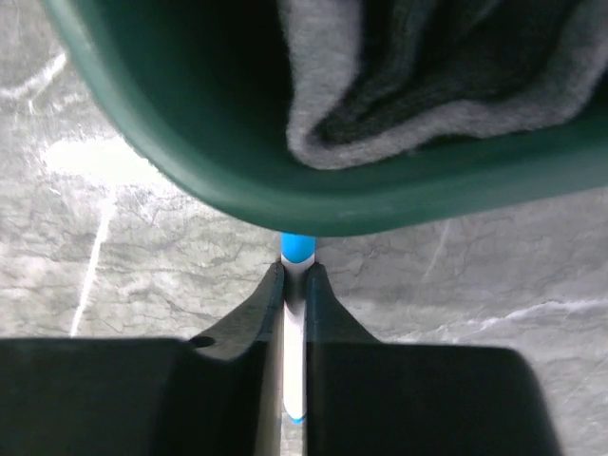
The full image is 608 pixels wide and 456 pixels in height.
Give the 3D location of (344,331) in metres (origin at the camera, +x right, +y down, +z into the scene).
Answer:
(0.007, 0.023, 0.081)

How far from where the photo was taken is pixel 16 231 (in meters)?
0.149

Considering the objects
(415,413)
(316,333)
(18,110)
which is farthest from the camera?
(18,110)

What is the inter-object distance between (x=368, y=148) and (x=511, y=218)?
11.1 cm

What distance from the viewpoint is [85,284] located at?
0.160 metres

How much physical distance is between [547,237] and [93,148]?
17.0 centimetres

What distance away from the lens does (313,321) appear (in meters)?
0.087

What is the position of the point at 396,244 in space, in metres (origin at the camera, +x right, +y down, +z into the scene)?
(0.033, 0.007, 0.144)

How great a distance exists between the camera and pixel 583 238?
0.457 feet

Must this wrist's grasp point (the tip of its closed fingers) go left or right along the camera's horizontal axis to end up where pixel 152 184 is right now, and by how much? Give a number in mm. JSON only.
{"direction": "left", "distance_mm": 53}

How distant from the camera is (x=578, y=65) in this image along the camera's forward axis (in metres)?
0.043

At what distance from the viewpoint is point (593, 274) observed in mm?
146

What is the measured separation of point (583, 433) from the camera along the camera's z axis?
0.190 meters

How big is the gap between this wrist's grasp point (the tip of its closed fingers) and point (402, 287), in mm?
43

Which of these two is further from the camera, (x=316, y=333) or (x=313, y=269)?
(x=313, y=269)

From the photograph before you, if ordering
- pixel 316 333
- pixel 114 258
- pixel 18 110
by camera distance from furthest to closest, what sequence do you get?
pixel 114 258, pixel 18 110, pixel 316 333

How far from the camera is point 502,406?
0.098ft

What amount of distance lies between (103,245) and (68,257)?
0.058 feet

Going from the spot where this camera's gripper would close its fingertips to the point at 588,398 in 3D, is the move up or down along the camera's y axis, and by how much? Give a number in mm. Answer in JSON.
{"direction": "down", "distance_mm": 64}

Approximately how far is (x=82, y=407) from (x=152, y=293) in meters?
0.140

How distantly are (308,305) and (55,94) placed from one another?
10.9cm

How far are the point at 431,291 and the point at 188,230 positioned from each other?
0.101 m

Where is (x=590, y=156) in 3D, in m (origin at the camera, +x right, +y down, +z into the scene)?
(0.033, -0.008, 0.043)

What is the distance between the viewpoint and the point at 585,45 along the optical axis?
0.042m

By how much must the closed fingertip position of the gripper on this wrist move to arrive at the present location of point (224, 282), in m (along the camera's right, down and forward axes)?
(-0.031, 0.005, 0.006)

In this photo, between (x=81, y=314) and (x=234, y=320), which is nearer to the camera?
(x=234, y=320)

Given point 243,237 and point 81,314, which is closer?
point 243,237
